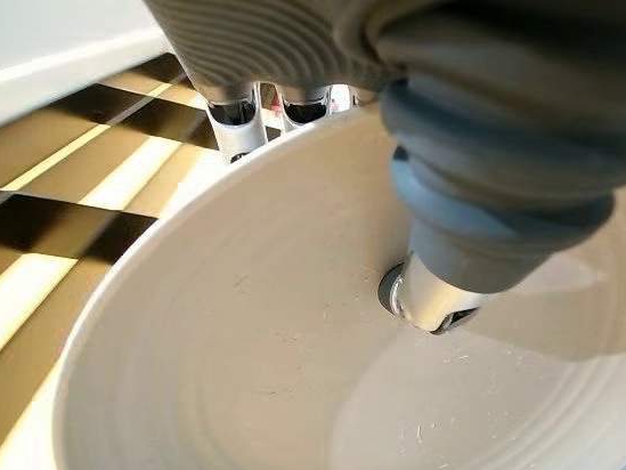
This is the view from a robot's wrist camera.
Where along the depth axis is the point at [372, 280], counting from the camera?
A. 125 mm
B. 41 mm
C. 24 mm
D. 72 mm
A.
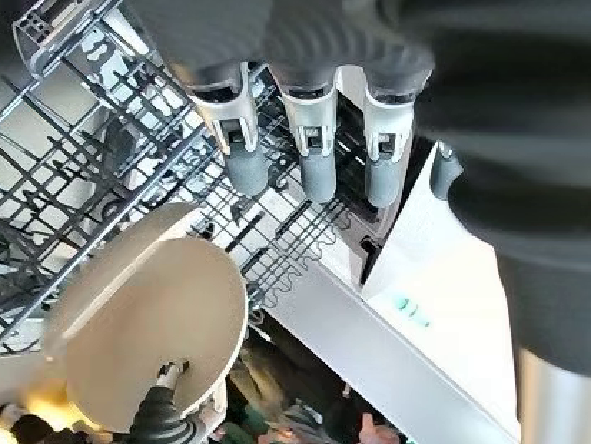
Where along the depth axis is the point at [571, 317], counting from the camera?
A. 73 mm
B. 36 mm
A.
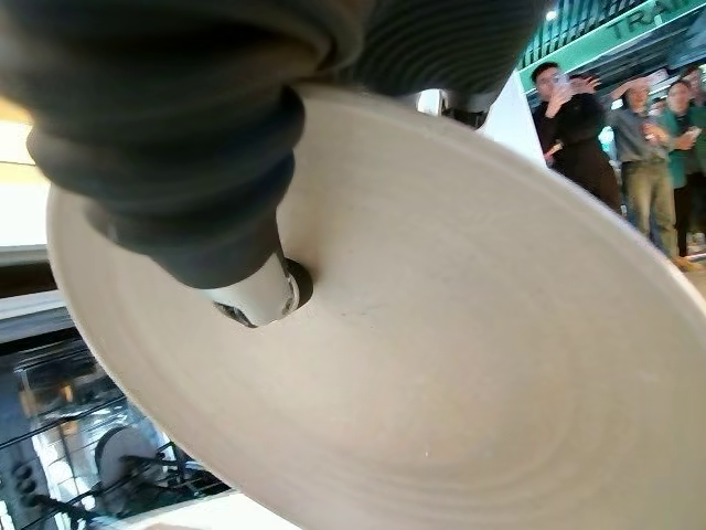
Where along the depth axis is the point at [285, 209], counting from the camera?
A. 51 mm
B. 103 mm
B.
